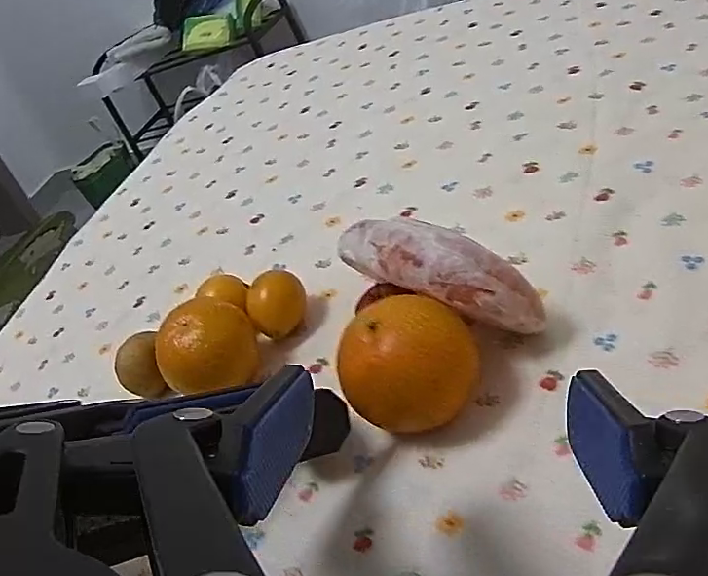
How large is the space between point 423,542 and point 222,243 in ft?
0.71

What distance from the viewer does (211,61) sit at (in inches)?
74.29

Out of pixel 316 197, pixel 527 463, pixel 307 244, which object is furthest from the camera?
pixel 316 197

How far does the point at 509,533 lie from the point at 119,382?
0.637 feet

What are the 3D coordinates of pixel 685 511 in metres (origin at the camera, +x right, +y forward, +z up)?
(0.035, 0.071, -0.025)

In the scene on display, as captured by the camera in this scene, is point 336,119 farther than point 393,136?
Yes

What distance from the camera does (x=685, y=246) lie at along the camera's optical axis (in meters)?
0.23

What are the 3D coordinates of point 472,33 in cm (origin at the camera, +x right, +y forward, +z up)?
(7.5, 44.6, 16.4)

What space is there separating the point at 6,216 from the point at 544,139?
9.356 ft

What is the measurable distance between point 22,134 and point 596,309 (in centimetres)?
284.1

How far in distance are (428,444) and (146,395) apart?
0.13m

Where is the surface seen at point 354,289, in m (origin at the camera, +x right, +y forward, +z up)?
(0.000, 0.290, -0.001)

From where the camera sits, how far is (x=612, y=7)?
39.3 centimetres

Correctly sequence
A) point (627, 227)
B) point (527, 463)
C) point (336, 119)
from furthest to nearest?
point (336, 119)
point (627, 227)
point (527, 463)

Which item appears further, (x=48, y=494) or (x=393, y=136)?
(x=393, y=136)

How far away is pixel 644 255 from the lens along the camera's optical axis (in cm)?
23.4

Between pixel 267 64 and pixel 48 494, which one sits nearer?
pixel 48 494

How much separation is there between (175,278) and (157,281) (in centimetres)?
1.3

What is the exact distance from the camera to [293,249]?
0.33m

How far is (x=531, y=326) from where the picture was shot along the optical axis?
0.711 ft

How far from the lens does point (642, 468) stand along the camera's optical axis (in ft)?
0.31

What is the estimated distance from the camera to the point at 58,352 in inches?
13.91

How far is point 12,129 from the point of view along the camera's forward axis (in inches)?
102.17
